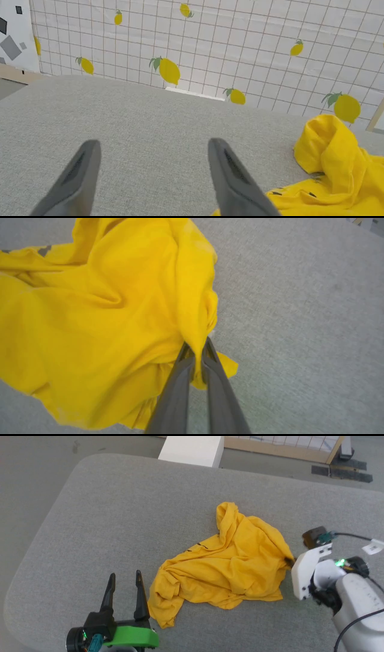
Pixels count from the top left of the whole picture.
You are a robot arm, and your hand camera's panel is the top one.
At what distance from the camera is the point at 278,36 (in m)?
0.90

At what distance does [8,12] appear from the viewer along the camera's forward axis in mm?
994

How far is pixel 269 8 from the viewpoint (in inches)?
34.21

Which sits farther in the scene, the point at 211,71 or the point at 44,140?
the point at 211,71

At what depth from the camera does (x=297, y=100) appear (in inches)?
38.29

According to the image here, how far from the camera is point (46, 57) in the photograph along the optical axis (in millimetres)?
1059

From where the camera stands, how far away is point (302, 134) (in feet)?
1.11

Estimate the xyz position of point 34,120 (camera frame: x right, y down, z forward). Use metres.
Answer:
(-0.215, 0.015, 0.345)

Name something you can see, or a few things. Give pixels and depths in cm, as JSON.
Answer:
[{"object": "wall", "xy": [207, 20], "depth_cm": 90.8}]

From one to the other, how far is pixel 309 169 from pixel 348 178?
55 mm

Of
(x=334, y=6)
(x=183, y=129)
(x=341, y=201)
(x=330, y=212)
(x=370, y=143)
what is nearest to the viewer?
(x=330, y=212)

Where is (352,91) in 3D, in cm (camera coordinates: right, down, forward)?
(48.5, -4.8, 93.0)

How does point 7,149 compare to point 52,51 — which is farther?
point 52,51

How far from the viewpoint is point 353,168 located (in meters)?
0.28

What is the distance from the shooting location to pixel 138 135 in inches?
13.47

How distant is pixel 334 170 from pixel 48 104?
0.37 meters

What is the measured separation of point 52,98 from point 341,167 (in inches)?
15.37

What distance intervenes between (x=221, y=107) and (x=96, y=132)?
0.21m
